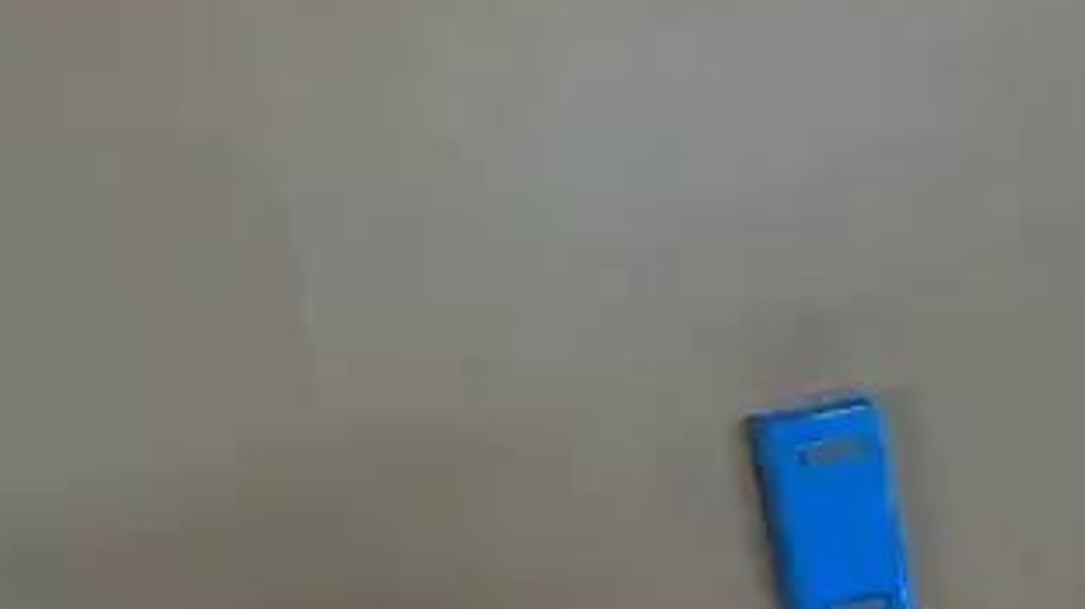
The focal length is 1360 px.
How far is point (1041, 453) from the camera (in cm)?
63.6
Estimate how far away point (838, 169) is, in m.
0.635
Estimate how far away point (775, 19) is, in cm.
63.5
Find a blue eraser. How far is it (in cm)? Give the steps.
Pixel: (820, 453)
Endpoints: (774, 535), (898, 513)
Apparent size = √((898 − 774)² + (535 − 513)²) = 126 px
Real size ≈ 5.6 cm
Depth = focal length × real size / apparent size = 1360 × 5.6 / 126 = 60.4 cm
